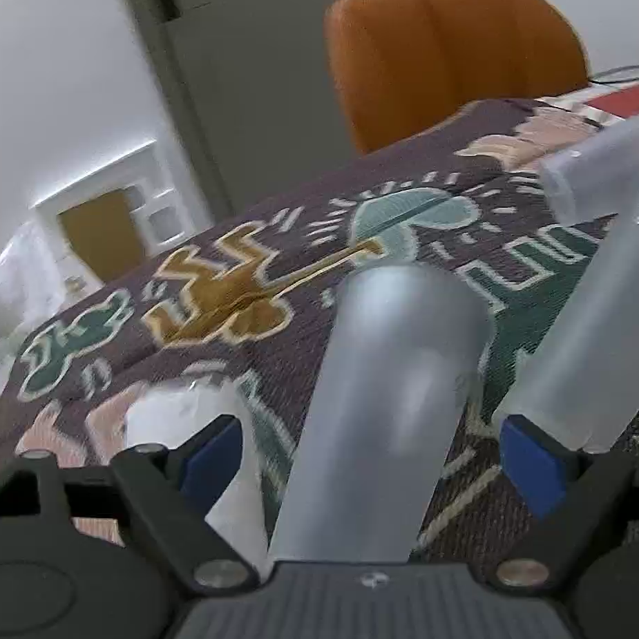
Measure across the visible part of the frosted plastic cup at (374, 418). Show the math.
True size ~ 6.6 cm
Opposite edges: (310, 401), (451, 440)
Size in pixels = sqrt((451 - 310)**2 + (440 - 401)**2) = 146 px
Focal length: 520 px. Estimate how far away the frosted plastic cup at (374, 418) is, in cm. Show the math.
Distance = focal length * true size / size in pixels = 520 * 6.6 / 146 = 23.5 cm
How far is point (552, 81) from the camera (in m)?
0.805
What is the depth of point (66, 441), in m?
0.310
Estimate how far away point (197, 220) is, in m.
1.661
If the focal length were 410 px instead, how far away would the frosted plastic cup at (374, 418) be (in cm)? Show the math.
Distance = focal length * true size / size in pixels = 410 * 6.6 / 146 = 18.5 cm
